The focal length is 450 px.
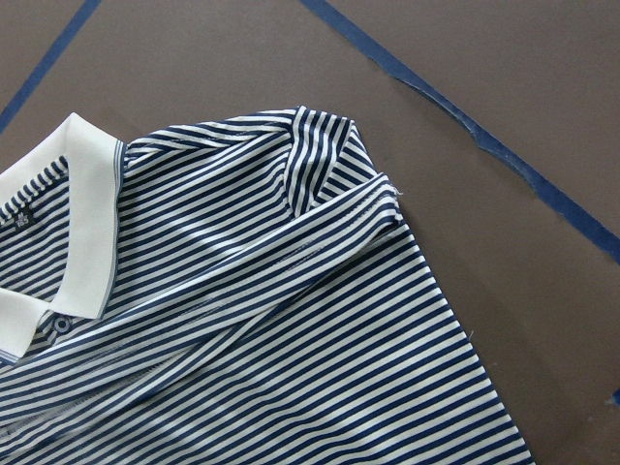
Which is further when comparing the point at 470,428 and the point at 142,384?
the point at 142,384

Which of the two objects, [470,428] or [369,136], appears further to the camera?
[369,136]

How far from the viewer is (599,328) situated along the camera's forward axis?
0.759 feet

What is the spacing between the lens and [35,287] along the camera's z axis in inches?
11.81

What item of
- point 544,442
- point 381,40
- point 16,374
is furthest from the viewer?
point 16,374

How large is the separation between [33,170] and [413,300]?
0.26m

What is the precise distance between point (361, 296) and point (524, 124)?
0.426 feet

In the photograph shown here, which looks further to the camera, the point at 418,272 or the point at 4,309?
the point at 4,309

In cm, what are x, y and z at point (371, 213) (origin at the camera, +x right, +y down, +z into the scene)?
(3.3, -0.9, 24.2)

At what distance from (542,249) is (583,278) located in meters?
0.03

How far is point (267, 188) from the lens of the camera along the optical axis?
0.27m

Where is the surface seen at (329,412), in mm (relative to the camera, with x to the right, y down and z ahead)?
(10, 102, 253)

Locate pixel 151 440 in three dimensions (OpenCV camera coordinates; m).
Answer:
(-0.097, 0.128, 0.273)

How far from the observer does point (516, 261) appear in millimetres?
242

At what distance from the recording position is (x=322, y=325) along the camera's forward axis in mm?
257

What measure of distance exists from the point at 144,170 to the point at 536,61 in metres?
0.24

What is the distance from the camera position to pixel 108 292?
28.6cm

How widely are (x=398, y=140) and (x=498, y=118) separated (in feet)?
0.18

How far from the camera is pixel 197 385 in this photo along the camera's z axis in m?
0.27

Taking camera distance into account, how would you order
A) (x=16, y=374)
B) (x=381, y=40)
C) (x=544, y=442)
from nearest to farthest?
(x=544, y=442) → (x=381, y=40) → (x=16, y=374)

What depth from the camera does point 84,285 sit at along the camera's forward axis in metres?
0.29

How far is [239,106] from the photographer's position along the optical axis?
0.920 feet

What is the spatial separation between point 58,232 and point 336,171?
0.19 meters
